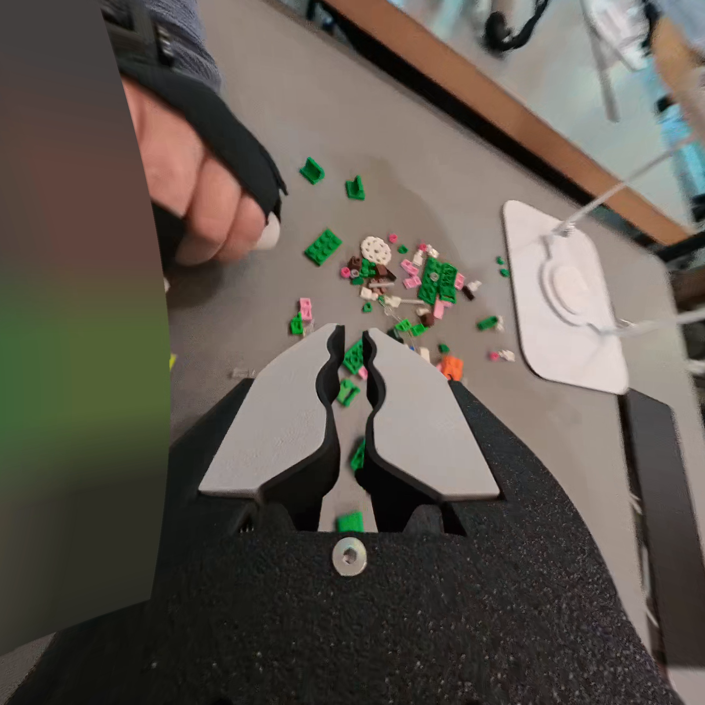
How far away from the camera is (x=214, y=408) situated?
0.083 meters

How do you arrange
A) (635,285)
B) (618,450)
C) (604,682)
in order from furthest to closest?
(635,285) > (618,450) > (604,682)

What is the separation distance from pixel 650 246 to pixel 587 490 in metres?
0.470

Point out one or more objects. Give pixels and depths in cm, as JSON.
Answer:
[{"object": "green plate", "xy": [322, 246], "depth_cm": 23.8}, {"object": "black strip", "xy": [664, 495], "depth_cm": 32.0}, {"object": "grey table", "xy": [305, 95], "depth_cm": 28.4}]

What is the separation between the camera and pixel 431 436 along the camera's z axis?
0.248 ft

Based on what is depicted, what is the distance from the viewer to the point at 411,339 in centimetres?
24.8

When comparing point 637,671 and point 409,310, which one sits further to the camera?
point 409,310

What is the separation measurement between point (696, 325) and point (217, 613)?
3.320 m

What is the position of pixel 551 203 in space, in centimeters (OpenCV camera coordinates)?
(27.4, -20.4, 40.7)

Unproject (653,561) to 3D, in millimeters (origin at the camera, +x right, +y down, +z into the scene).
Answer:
(290, 202, 285)

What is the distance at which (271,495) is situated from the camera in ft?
0.206

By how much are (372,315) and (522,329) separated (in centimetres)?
17.0

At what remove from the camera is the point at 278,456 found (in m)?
0.070

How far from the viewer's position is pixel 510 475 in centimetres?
6.7

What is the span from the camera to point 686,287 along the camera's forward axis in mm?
2038

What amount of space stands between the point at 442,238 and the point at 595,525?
30.5 cm

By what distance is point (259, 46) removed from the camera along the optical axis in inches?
10.92

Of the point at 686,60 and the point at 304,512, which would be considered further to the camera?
the point at 686,60
